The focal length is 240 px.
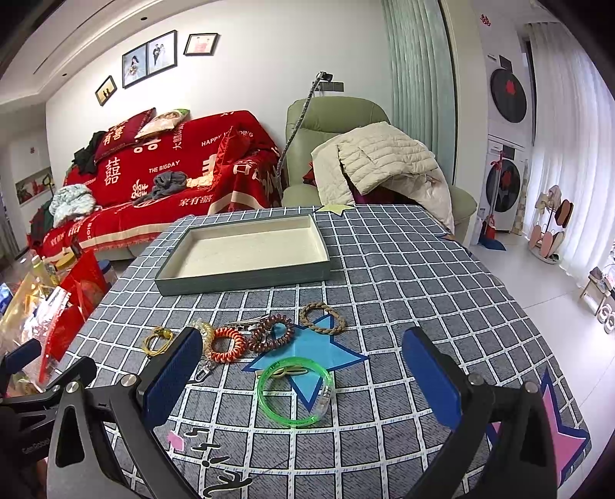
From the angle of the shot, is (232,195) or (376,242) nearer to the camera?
(376,242)

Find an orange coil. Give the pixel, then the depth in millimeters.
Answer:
[227, 344], 273 millimeters

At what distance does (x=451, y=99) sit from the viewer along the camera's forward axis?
92.5 cm

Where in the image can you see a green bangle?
(293, 392)

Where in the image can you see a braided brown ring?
(322, 318)

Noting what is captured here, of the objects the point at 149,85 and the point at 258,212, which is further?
the point at 149,85

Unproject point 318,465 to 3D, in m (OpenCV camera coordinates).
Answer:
(0.015, 0.174, 0.147)

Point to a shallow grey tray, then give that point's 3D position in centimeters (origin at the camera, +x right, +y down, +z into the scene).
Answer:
[245,276], at (-8.3, 2.2, 35.1)

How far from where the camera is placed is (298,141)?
4.345 ft

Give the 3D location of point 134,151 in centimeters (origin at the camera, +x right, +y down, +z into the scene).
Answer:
(-146.1, -97.3, 153.1)

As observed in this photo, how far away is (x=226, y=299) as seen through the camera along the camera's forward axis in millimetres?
347

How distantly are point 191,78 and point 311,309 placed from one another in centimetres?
226.9

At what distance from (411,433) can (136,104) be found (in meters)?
2.78

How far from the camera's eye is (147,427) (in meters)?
0.04

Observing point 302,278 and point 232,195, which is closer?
point 302,278

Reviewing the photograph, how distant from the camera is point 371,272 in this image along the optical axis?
0.38 meters

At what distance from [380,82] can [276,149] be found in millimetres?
1116

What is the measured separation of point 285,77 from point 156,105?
1232 mm

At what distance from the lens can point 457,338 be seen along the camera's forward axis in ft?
0.81

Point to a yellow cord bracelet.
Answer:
(157,340)

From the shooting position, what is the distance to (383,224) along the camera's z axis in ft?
1.79

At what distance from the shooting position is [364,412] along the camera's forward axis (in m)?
0.19

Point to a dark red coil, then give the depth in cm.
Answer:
(272, 333), 28.8 cm
